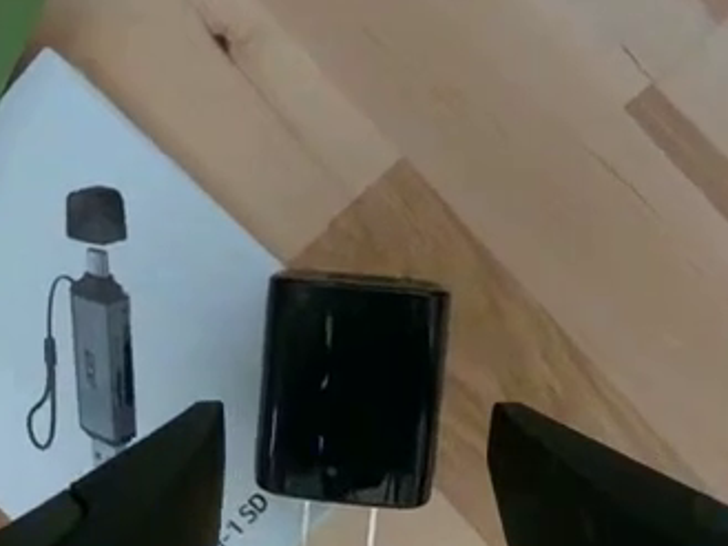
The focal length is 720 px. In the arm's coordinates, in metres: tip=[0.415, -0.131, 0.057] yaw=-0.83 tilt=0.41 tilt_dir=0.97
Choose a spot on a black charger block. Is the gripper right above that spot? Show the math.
Black charger block: pixel (350, 390)
Where the gripper would land: (364, 427)
Error right in the picture: about -0.002 m
Error up in the picture: about 0.006 m
Picture right, in the arm's axes = (cos(yaw), sin(yaw)) = (cos(-0.83), sin(-0.83)) = (0.675, -0.738)
Picture up, in the arm's axes = (-sin(yaw), cos(yaw)) = (0.738, 0.675)
Move = error right * picture right + error up * picture up = -0.002 * (0.675, -0.738) + 0.006 * (0.738, 0.675) = (0.003, 0.006) m
New position = tip + move = (0.415, -0.131) + (0.003, 0.006) = (0.418, -0.125) m
Distance to move = sqrt(0.003^2 + 0.006^2) = 0.007 m
Lined up (within 0.02 m)? 0.007 < 0.02, so yes
